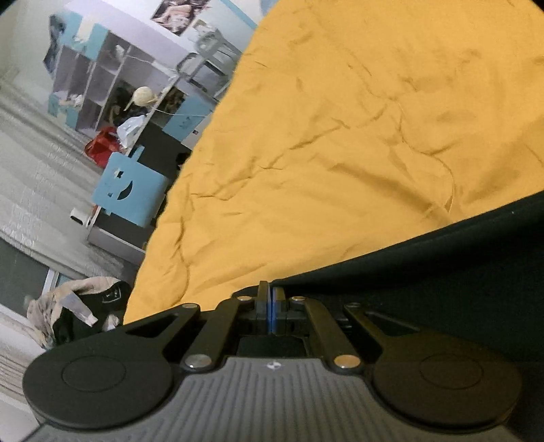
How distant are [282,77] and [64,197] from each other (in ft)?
7.074

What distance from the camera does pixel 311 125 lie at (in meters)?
0.324

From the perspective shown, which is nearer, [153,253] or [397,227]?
[397,227]

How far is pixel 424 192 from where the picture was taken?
0.182 metres

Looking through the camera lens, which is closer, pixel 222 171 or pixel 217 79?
pixel 222 171

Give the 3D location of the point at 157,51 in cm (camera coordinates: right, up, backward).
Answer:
(-79.8, 122.6, -130.9)

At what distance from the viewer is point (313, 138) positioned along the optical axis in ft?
1.008

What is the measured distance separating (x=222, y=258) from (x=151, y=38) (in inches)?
72.79

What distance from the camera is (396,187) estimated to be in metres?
0.203

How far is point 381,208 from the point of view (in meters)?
0.205

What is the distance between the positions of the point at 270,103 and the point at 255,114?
0.036m

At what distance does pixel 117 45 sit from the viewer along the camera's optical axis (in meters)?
1.176

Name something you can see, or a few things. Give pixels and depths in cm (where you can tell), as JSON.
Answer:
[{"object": "yellow bedspread", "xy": [340, 135], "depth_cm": 28.0}, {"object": "bed stand shelves", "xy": [101, 68], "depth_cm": 133.6}, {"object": "dark pants", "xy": [442, 278]}]

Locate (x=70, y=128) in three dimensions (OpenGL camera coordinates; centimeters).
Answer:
(-198.4, 96.7, -174.4)

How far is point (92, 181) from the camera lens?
1.875 metres

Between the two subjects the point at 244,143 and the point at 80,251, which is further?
the point at 80,251

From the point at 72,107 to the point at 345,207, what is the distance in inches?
101.86

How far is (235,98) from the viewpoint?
53.2 cm
